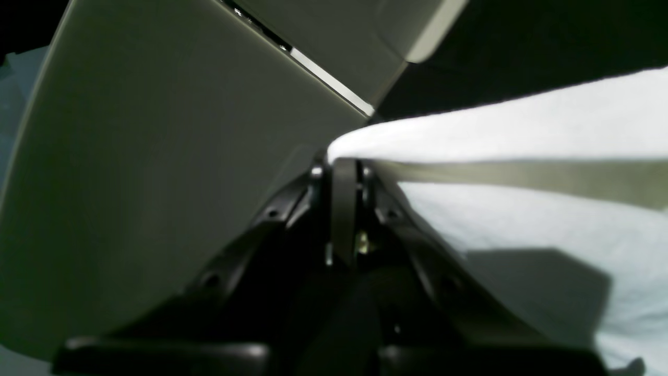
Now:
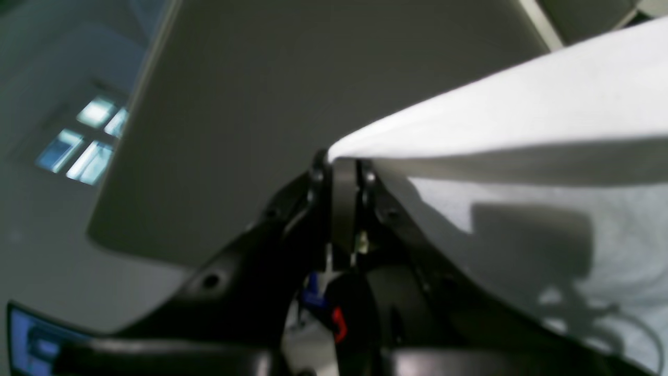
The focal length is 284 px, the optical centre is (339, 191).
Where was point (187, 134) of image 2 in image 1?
[55, 206]
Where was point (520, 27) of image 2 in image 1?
[323, 88]
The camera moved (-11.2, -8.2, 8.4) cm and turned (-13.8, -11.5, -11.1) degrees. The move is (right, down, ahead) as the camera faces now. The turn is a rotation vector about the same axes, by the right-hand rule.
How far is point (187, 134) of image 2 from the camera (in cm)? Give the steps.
Same point in image 1: (55, 206)
Lens distortion: small
Without the rotation = (55, 206) rotated by (13.8, 11.5, 11.1) degrees = (152, 96)
Shift in y = 96 − 134 = -38 px
Pixels from centre = 96 − 191 = -95 px
Depth = (focal length × move down − pixels from centre × move ahead) / shift = (284 × (-8.2) − (-95) × 8.4) / (-38) = (-2328.8 − (-798)) / (-38) = -1530.8 / (-38) = 40.3 cm
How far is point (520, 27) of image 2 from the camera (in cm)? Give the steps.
Same point in image 1: (323, 88)
Lens distortion: small
Without the rotation = (323, 88) rotated by (13.8, 11.5, 11.1) degrees = (413, 3)
Shift in x = 413 − 520 = -107 px
Pixels from centre = 413 − 339 = 74 px
Depth = (focal length × move right − pixels from centre × move ahead) / shift = (284 × (-11.2) − 74 × 8.4) / (-107) = (-3180.8 − 621.6) / (-107) = -3802.4 / (-107) = 35.5 cm
